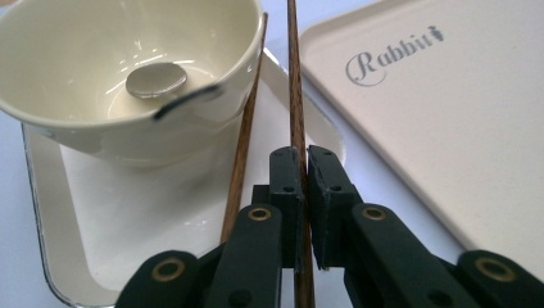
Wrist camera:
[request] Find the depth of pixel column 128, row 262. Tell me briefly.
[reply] 13.1 cm, roughly.
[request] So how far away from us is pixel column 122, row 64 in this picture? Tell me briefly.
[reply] Roughly 17.4 cm.
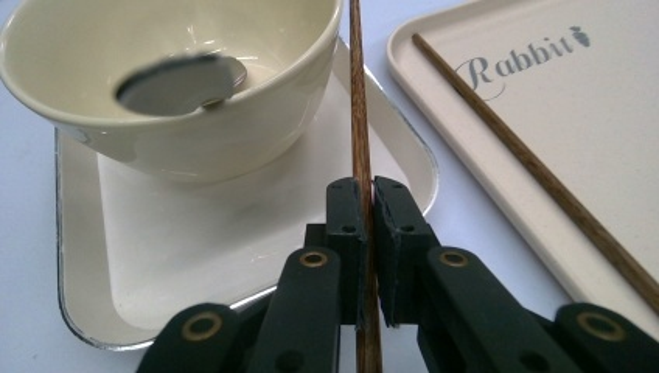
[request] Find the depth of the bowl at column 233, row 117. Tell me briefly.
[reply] 9.8 cm, roughly.
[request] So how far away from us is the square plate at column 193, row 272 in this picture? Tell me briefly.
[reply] Roughly 13.5 cm.
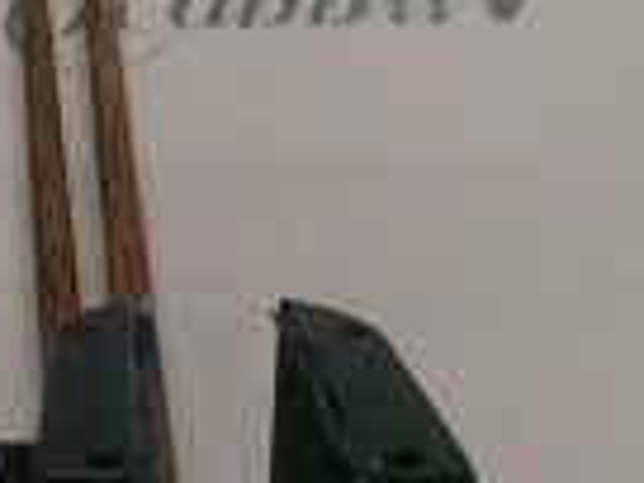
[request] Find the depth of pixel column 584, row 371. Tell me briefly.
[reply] 15.7 cm, roughly.
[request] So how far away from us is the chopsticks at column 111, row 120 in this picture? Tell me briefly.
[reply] Roughly 16.5 cm.
